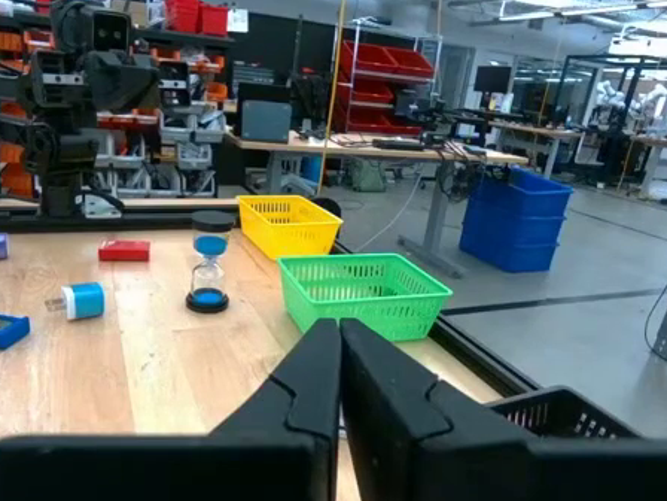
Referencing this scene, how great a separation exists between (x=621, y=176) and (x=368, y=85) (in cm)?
297.3

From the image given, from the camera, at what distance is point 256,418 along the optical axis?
2.42 inches

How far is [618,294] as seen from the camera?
10.018 ft

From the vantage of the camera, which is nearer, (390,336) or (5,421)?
(5,421)

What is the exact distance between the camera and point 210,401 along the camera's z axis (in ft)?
1.19

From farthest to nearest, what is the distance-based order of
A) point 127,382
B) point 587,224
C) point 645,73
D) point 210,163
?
point 645,73 > point 587,224 > point 210,163 > point 127,382

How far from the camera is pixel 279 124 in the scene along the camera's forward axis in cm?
229.5

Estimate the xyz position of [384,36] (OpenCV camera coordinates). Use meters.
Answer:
(0.494, -2.101, 4.829)

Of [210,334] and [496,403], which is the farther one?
[210,334]

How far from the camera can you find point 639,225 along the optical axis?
15.252ft

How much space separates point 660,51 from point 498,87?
192.2cm

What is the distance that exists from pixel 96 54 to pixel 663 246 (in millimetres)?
4660

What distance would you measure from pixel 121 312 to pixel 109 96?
0.23 m

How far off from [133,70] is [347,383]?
50.6 cm

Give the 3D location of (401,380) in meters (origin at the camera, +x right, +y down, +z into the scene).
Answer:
(0.010, 0.020, 0.075)

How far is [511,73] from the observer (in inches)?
181.85

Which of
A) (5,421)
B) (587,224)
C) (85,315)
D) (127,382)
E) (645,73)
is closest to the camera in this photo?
(5,421)

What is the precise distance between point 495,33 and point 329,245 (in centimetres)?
520.4

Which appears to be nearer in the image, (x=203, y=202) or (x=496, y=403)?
(x=496, y=403)

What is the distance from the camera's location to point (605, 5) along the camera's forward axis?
5.05m

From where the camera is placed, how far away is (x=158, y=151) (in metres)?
2.29

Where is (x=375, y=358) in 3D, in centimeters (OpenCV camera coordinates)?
(0.7, 1.9, 8.4)

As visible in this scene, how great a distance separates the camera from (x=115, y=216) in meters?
0.69
